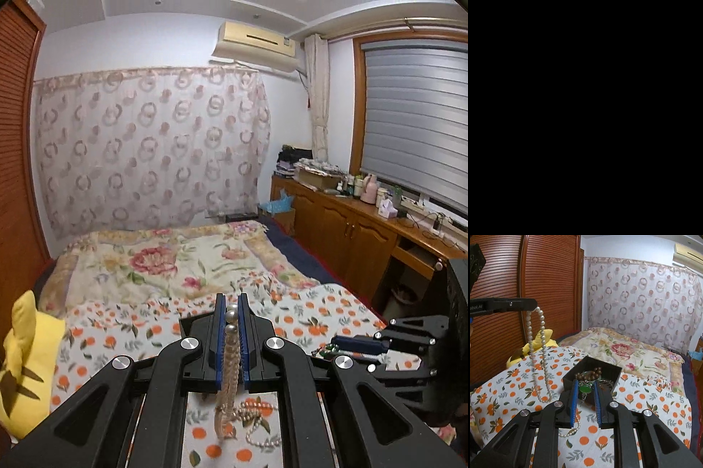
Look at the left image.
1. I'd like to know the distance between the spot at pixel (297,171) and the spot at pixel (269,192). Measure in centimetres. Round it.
50 centimetres
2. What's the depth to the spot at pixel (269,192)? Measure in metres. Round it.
2.46 metres
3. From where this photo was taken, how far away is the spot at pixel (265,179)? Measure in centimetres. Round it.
240 centimetres
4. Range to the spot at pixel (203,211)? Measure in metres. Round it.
2.26 metres
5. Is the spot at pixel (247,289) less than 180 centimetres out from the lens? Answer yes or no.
yes
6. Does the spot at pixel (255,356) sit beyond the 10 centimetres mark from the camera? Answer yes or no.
no
